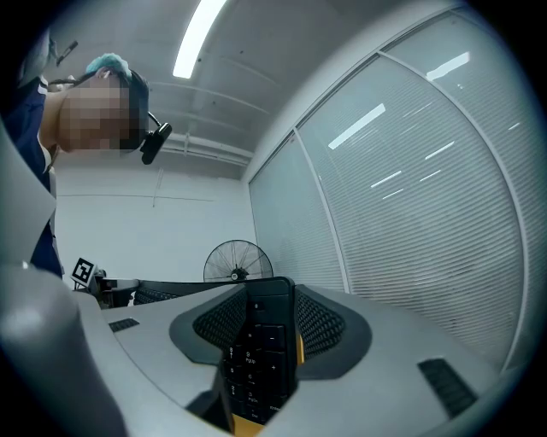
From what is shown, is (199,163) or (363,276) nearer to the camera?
(363,276)

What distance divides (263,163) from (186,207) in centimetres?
114.7

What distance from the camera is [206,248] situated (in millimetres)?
1471

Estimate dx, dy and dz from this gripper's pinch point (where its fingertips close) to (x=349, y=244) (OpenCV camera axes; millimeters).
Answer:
(490, 97, 640)

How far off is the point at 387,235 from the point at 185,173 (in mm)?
2290

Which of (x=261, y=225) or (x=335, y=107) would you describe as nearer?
(x=335, y=107)

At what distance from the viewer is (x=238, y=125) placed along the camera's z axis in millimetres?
1854

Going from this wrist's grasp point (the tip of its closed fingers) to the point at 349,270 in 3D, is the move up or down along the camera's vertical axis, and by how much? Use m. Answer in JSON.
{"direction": "down", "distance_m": 0.268}

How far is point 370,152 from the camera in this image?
615 mm

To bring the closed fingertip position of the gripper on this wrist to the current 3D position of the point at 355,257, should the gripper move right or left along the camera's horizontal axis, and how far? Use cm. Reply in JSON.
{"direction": "right", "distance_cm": 51.8}

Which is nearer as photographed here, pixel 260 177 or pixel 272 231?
pixel 272 231

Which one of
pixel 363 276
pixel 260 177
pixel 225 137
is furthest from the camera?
pixel 225 137

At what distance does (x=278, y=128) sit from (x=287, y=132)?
237 mm

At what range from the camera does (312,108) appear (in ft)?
3.02

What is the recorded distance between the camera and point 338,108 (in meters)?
0.74

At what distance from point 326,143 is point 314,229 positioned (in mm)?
670

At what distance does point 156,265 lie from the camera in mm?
1099

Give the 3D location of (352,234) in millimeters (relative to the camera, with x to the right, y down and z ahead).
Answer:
(494, 83, 729)

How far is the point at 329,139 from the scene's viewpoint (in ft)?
2.76

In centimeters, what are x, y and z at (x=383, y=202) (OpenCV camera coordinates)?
(60.5, -10.1, 58.1)

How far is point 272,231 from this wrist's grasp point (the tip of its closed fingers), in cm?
130.5

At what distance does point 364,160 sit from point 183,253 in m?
1.89

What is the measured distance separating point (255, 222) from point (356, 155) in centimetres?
134.3

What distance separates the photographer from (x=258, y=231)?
5.395 ft

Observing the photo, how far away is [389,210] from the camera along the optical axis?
21.86 inches

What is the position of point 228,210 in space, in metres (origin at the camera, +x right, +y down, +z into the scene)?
(-0.639, -0.153, 1.800)

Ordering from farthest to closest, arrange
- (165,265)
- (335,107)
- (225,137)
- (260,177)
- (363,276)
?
(225,137), (260,177), (165,265), (335,107), (363,276)
